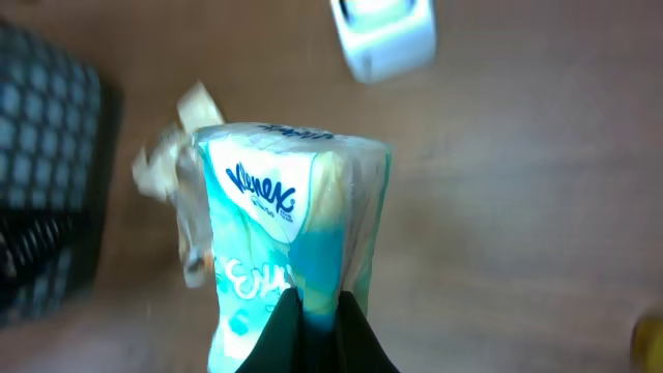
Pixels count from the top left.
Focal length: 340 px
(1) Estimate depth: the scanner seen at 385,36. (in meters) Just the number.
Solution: 0.317
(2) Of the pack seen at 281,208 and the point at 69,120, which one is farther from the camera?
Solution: point at 69,120
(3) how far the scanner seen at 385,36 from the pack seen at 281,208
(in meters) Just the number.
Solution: 0.291
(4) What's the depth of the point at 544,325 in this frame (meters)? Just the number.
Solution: 0.301
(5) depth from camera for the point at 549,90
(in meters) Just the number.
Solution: 0.317
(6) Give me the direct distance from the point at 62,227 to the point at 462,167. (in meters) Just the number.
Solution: 0.474
